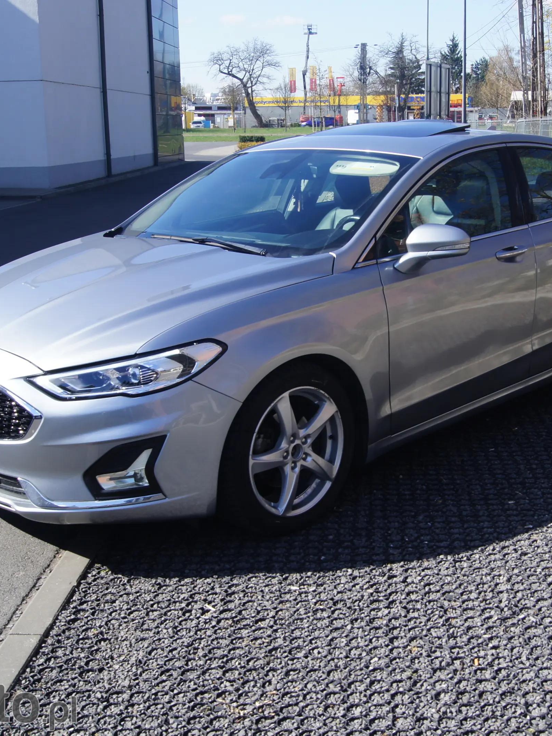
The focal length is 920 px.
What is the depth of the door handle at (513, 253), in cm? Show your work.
Edges: (495, 255), (527, 249)
Actual size ≈ 15.5 cm
Size in pixels = √((527 − 495)² + (255 − 249)²) = 33 px
Distance from the camera = focal length × actual size ÷ size in pixels = 920 × 15.5 ÷ 33 = 432.1 cm
